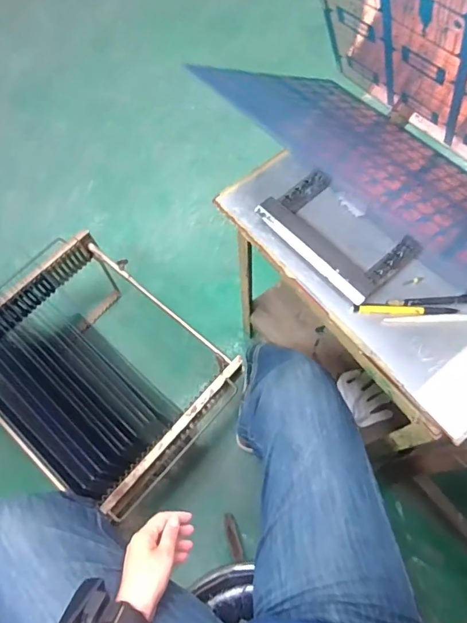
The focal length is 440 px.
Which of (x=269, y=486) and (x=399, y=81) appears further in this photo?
(x=399, y=81)

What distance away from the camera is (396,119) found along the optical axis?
0.688 metres

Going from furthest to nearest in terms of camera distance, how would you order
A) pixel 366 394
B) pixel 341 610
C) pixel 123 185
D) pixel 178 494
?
1. pixel 123 185
2. pixel 178 494
3. pixel 366 394
4. pixel 341 610

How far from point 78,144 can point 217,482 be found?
105.9cm

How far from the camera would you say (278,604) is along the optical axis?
50.4 cm

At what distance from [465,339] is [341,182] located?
0.921ft

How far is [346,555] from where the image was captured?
0.489m

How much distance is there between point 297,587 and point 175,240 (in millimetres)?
926

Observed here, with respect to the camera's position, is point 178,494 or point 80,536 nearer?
point 80,536

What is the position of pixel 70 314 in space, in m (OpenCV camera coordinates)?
(-0.401, 0.008, 1.097)

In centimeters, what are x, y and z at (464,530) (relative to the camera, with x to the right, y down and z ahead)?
(40.3, 38.1, 77.5)

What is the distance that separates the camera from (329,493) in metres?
0.519

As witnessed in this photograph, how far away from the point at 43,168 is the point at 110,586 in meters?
1.161

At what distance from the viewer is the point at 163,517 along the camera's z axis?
57.0 cm

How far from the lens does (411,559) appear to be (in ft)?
2.996

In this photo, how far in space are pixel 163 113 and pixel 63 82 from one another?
1.168 ft

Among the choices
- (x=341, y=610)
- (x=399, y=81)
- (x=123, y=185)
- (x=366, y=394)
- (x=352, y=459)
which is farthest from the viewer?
(x=123, y=185)

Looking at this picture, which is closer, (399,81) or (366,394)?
(399,81)

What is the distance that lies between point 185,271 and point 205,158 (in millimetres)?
359

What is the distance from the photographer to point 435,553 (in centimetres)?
90.6

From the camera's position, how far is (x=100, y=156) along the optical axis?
4.420 ft

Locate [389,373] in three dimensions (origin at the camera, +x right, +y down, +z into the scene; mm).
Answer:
(196, 78, 560)

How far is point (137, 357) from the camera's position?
1093 mm
